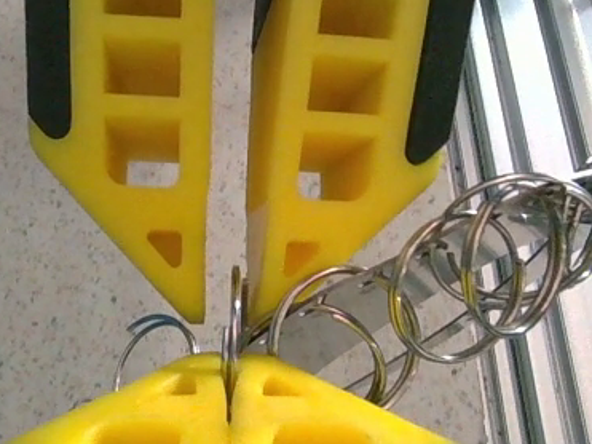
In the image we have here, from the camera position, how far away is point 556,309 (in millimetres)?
327

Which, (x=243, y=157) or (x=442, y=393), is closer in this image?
(x=442, y=393)

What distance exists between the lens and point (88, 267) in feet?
1.155

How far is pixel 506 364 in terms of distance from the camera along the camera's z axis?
322mm

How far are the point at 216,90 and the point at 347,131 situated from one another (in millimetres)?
302

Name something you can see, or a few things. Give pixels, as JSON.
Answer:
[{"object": "keyring", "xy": [235, 320]}]

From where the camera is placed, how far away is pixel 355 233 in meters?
0.094

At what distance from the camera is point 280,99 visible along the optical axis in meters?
0.086

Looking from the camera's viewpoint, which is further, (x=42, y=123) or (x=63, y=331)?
(x=63, y=331)

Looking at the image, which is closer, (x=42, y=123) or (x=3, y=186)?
(x=42, y=123)

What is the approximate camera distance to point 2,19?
0.412m

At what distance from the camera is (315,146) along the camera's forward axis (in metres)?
0.093

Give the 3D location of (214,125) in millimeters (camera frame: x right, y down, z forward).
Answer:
(-49, -59, 371)

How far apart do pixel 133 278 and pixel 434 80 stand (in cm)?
28.7

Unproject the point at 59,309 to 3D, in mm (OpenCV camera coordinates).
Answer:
(-134, 50, 346)

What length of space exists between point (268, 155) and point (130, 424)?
0.134 feet

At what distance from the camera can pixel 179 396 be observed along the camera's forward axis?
0.256ft
